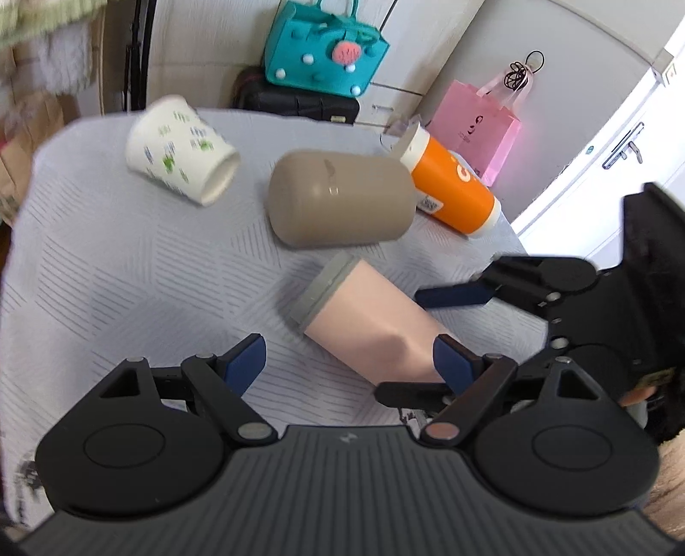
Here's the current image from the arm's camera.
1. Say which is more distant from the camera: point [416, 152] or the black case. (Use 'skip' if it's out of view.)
black case
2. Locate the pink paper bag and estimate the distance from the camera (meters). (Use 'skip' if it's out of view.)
[475, 128], 0.909 m
